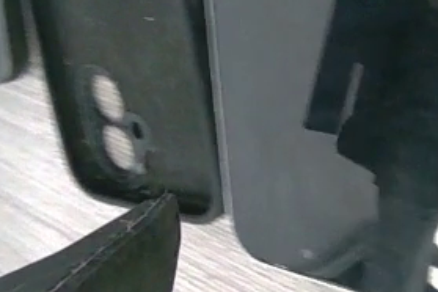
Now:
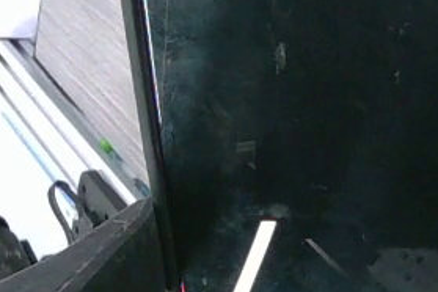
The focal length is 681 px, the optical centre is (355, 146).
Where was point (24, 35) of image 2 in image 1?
out of view
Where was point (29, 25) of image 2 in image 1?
out of view
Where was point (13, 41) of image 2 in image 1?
out of view
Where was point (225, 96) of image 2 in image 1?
moved
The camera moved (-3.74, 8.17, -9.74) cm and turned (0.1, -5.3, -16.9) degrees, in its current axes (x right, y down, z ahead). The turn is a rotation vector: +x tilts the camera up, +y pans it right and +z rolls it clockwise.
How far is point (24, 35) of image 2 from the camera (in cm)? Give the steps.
Match in image 1: out of view, so can't triangulate
Estimated depth ≈ 66.2 cm
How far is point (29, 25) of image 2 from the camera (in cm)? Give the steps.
Match in image 1: out of view, so can't triangulate
Estimated depth ≈ 66.0 cm
